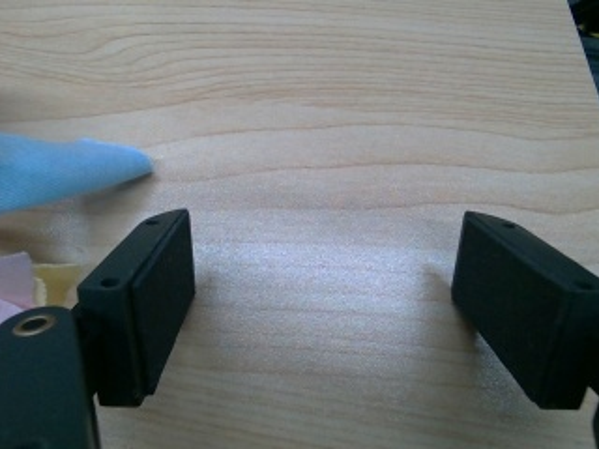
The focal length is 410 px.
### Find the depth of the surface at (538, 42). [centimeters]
Close to 15.1 cm.

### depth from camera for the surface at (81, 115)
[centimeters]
Estimated at 13.1 cm.

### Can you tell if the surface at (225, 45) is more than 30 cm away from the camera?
no

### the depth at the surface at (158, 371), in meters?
It's about 0.071 m away.

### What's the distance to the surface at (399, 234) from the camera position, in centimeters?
11.3 cm.

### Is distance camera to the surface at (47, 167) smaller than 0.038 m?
no

